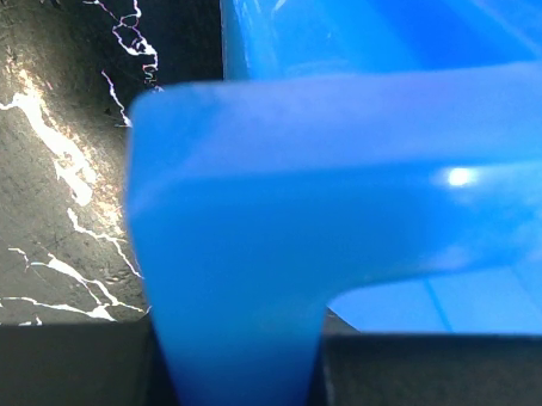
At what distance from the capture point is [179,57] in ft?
0.607

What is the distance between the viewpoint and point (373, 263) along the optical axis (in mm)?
51

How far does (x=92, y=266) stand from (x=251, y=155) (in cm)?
19.1

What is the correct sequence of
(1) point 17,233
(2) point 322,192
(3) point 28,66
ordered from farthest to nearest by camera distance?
(1) point 17,233
(3) point 28,66
(2) point 322,192

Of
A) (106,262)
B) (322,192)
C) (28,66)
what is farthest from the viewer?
(106,262)

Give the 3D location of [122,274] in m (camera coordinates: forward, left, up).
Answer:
(0.222, 0.071, -0.034)

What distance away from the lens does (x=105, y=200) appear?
0.662 ft

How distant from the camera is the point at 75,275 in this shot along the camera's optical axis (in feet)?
0.701

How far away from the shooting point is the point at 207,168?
44mm

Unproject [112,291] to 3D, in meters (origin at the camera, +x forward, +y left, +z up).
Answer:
(0.225, 0.077, -0.043)

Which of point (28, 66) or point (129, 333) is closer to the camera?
point (129, 333)

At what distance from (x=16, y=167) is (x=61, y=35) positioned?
0.185 feet

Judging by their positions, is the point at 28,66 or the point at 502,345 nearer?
the point at 502,345

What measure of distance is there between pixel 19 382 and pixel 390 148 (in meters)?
0.041

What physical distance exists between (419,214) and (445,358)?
14 mm

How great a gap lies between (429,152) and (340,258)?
0.014 meters

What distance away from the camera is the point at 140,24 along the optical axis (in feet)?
0.571

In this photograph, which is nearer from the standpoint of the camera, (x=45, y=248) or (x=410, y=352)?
(x=410, y=352)

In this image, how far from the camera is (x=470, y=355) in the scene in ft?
0.149

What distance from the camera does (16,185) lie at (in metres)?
0.186

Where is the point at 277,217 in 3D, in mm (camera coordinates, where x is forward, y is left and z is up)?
(45, -1, -1)

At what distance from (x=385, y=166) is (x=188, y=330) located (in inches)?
1.08

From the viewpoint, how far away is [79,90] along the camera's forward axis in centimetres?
17.8
